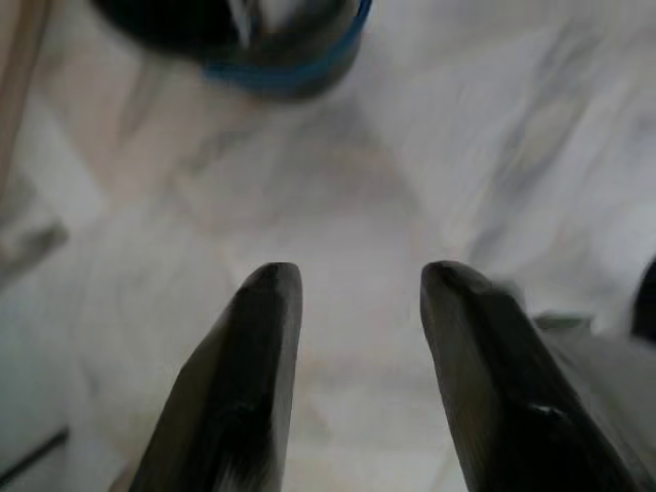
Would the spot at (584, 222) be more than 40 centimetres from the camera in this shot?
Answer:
Yes
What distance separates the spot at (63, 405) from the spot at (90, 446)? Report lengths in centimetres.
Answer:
10.2 centimetres
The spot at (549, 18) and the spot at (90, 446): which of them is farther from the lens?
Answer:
The spot at (90, 446)
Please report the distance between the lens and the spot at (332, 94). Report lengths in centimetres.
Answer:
64.1 centimetres
